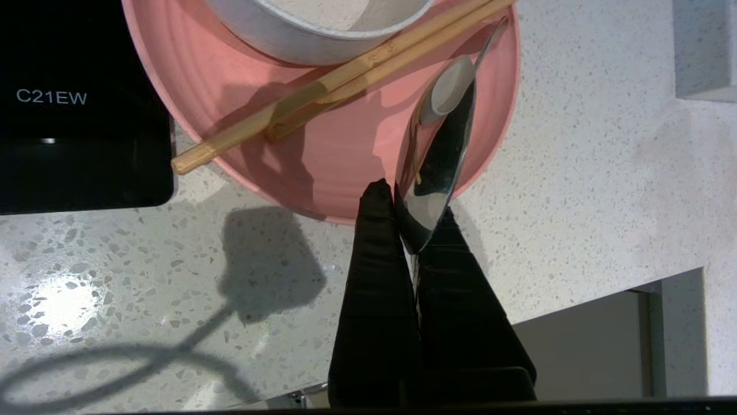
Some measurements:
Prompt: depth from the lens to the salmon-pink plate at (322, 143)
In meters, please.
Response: 0.20 m

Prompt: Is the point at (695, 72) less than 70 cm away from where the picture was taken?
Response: yes

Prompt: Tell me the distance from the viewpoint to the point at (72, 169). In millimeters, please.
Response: 152 mm

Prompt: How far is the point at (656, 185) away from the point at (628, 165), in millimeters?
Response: 49 mm

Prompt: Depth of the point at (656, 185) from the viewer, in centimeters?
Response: 36 cm

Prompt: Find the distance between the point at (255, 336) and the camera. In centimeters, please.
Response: 19 cm

